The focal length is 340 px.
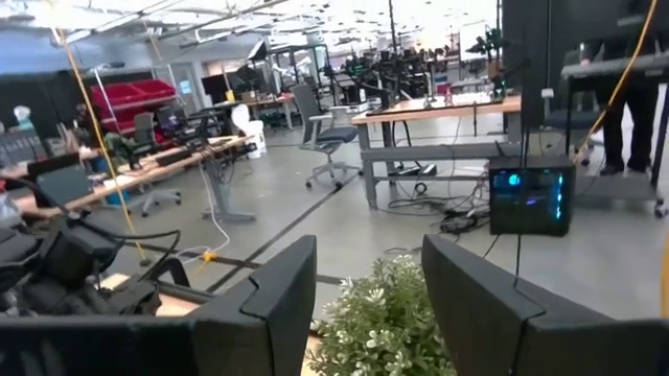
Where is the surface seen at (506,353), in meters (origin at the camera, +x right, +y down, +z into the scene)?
(0.031, 0.030, 0.061)

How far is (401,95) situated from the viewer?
3098mm

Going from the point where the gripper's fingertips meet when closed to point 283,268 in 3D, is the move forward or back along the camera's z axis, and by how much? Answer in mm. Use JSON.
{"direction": "back", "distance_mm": 31}

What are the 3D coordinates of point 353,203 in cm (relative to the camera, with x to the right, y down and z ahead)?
(17.2, 12.4, 330.9)

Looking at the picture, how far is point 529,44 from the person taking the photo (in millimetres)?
2500

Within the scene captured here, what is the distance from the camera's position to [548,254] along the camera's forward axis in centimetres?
199.9

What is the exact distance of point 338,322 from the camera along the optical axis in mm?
318

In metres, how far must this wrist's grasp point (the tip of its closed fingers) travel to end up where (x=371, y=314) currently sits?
0.219

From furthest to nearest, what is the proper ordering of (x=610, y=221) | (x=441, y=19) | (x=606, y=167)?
(x=441, y=19) > (x=606, y=167) > (x=610, y=221)

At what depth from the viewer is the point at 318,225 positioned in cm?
298.0

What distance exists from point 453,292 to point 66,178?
2431 mm

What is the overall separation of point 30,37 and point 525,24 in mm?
5273

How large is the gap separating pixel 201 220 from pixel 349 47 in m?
3.445

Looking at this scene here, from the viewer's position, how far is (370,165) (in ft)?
9.877

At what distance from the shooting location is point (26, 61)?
154.85 inches

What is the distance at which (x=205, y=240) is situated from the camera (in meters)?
2.981

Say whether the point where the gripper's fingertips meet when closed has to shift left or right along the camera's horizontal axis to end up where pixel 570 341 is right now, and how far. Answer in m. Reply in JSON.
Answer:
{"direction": "right", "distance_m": 0.022}

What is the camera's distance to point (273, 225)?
311.8 cm

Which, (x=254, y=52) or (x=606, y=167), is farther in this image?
(x=254, y=52)

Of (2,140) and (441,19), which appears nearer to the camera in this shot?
(2,140)

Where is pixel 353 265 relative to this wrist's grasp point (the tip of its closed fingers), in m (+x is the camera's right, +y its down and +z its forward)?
(0.109, 0.494, 2.197)

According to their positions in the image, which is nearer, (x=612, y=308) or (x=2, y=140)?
(x=612, y=308)

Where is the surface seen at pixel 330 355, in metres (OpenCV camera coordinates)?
(-0.005, 0.154, 0.314)

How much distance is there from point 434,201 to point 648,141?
1586 mm

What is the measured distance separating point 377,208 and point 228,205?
57.71 inches

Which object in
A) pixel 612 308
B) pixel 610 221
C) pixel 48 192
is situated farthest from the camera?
pixel 610 221

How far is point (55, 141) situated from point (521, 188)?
4869mm
